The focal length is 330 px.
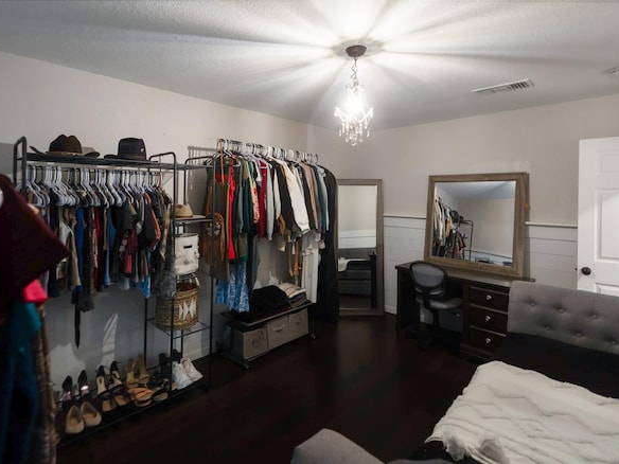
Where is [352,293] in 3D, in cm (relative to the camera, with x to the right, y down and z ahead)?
(56, 81, 436)

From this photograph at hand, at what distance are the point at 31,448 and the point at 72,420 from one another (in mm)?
1643

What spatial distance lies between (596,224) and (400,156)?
2.05 m

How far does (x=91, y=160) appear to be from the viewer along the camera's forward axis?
78.5 inches

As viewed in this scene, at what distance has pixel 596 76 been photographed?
7.90 feet

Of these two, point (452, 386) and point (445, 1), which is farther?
point (452, 386)

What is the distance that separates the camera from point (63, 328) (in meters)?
2.28

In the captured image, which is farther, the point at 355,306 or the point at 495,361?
the point at 355,306

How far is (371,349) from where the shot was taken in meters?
3.29

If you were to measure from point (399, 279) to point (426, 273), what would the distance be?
50 cm

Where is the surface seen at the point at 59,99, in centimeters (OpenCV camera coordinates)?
(-169, -90, 225)

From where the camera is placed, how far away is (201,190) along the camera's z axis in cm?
305

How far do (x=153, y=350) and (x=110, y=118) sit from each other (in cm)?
187

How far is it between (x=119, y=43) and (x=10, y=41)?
615mm

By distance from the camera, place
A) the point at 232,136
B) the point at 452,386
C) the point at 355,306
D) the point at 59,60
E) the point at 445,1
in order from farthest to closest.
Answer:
the point at 355,306
the point at 232,136
the point at 452,386
the point at 59,60
the point at 445,1

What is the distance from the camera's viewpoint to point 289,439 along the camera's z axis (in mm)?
2069

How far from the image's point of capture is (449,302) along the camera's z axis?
323 cm

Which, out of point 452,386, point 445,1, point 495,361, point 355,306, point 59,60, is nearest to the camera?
point 445,1

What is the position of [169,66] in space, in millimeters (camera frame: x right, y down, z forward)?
(-950, -1121, 2252)

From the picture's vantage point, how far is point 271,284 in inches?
145

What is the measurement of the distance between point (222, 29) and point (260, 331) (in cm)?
236

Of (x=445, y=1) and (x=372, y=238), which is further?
(x=372, y=238)

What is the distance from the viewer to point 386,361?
3.04 m
